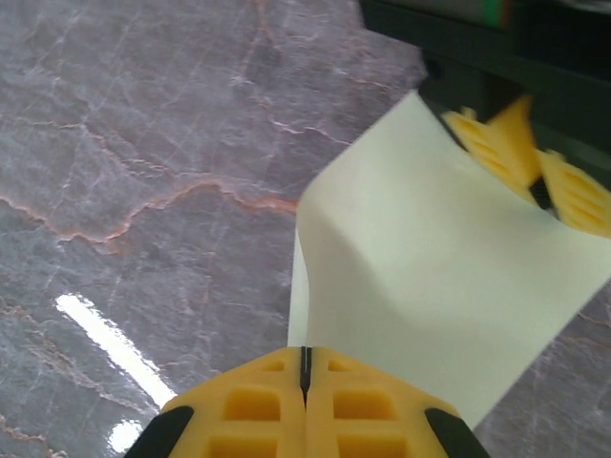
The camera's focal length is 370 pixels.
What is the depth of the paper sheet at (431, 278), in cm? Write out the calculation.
Real span ≈ 9.7 cm
Opposite edges: (309, 186), (535, 357)
Span in the image = √((535 − 309)² + (357 − 186)²) = 283 px
Depth = focal length × real span / span in the image = 370 × 9.7 / 283 = 12.7 cm
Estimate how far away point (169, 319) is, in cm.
12.8
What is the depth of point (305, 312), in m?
0.128
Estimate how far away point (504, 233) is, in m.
0.130
